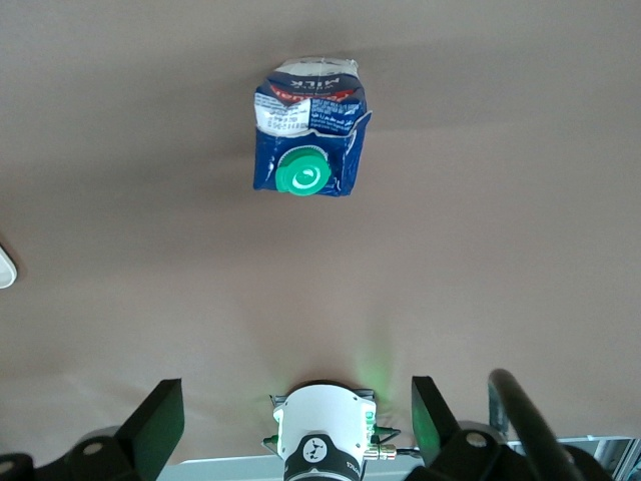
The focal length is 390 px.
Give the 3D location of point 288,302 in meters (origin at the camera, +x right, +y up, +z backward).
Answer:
(-0.050, -0.089, -0.578)

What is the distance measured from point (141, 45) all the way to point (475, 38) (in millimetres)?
335

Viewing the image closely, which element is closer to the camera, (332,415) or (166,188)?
(166,188)

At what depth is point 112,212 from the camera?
1.642 feet

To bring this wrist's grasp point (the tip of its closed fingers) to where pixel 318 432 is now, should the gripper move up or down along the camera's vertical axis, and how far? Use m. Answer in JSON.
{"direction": "down", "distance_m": 0.241}

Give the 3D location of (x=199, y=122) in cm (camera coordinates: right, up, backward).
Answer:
(-13.8, 13.4, -43.4)

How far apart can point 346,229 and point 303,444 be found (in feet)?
1.15

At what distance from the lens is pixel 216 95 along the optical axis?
16.39 inches

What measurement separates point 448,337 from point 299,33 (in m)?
0.48

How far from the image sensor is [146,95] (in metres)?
0.42

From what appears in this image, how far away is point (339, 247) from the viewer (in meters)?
0.52

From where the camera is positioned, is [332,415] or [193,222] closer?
[193,222]

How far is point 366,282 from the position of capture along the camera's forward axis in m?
0.55

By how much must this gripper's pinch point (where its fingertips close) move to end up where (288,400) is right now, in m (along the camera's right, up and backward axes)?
(-0.049, -0.220, -0.519)

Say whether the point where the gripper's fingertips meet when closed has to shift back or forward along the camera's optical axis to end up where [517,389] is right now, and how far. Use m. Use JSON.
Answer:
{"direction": "back", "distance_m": 0.037}

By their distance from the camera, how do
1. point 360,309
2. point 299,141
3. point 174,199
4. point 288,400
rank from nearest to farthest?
1. point 299,141
2. point 174,199
3. point 360,309
4. point 288,400

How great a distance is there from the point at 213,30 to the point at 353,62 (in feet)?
0.47

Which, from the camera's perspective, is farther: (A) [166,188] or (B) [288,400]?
(B) [288,400]

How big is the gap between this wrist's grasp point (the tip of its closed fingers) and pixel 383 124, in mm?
335

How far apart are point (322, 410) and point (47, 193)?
1.669ft

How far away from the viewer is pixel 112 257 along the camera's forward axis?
54.0cm

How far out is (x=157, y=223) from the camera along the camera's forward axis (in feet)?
1.67

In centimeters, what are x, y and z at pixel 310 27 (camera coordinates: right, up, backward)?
(-1.2, 21.1, -37.8)

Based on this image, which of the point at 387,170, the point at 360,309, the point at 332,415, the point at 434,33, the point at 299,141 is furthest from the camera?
the point at 332,415

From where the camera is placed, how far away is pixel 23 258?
0.55m

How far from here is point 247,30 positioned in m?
0.38

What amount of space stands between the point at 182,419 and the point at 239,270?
406mm
